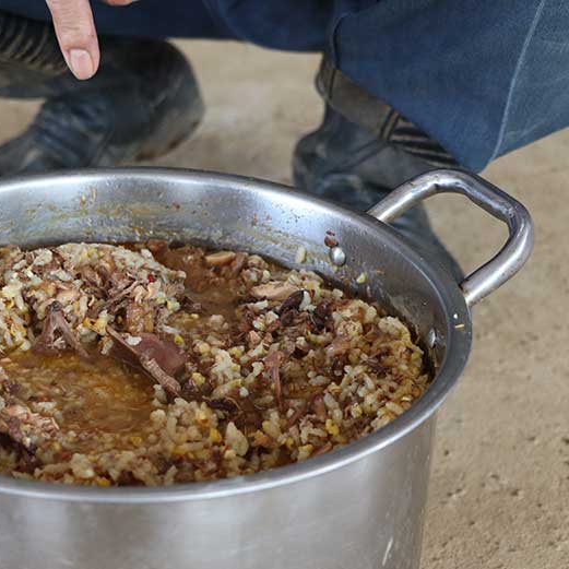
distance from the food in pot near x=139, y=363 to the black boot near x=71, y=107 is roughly 50.9 cm
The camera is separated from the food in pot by 95.7 cm.
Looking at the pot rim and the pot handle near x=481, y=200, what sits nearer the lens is the pot rim.
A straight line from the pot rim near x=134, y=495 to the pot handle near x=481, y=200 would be 30.8 cm long.
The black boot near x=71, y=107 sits 142.8 cm from the camera.
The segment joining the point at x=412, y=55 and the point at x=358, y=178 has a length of 18.3 cm.
